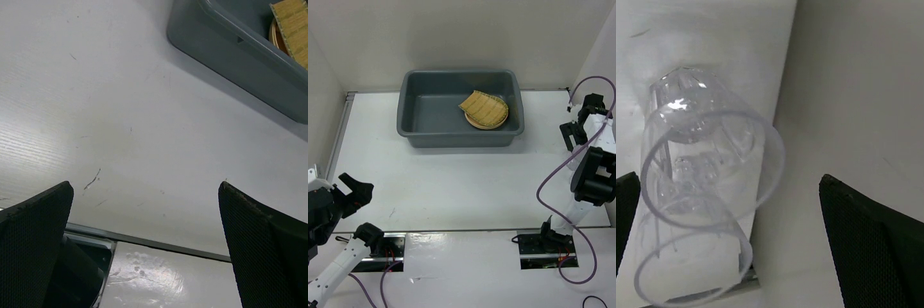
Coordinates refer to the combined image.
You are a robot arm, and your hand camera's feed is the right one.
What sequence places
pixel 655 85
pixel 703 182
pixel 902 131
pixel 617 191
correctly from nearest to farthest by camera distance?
pixel 617 191
pixel 902 131
pixel 655 85
pixel 703 182

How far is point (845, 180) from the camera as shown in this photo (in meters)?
0.235

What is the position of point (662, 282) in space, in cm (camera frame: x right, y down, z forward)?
(-12.2, 14.6, 34.7)

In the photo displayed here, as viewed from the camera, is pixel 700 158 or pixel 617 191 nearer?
pixel 617 191

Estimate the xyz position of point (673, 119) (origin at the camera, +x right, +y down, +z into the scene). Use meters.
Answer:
(-0.071, -0.025, 0.222)

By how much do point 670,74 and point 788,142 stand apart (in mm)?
128

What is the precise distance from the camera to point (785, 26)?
0.228 m

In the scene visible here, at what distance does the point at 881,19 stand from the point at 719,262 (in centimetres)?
30.3

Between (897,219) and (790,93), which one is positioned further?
(790,93)

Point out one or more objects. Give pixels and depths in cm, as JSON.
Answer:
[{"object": "white side wall", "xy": [892, 71], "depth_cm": 18.5}]

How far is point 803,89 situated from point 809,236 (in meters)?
0.133

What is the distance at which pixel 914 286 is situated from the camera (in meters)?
0.071

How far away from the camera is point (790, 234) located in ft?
1.057

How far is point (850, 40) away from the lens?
211 mm

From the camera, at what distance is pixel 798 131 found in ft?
0.919

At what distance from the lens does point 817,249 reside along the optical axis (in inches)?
11.02

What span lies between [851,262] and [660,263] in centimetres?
27.4

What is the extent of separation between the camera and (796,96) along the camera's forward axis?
0.868 feet
